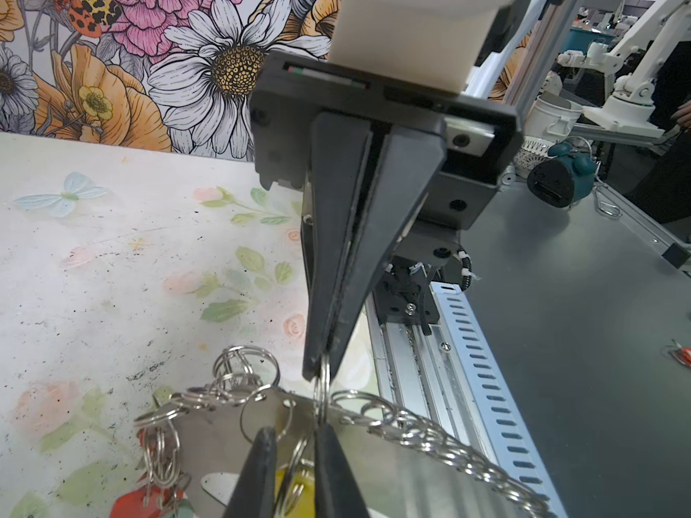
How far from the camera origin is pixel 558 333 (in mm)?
446

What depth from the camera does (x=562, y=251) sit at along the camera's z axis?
58.6 cm

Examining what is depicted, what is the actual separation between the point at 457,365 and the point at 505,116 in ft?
0.951

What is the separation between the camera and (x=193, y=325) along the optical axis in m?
0.335

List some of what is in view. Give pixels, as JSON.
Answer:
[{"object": "split ring", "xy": [322, 391]}]

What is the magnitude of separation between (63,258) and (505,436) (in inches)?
19.27

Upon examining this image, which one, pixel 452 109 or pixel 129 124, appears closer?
pixel 452 109

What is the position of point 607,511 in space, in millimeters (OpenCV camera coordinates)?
(199, 182, 305)

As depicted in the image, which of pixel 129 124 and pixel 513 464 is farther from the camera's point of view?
pixel 129 124

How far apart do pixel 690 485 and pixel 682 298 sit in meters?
0.303

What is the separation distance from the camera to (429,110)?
0.135 metres

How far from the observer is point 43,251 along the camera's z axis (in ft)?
1.182

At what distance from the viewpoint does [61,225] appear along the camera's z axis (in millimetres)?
396

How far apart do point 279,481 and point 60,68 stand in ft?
2.547

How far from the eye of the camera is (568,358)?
16.49 inches

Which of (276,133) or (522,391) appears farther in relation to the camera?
(522,391)

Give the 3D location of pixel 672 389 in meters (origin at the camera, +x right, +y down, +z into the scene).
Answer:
(0.334, 0.126, 0.418)

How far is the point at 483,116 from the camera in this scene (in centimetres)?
13.5
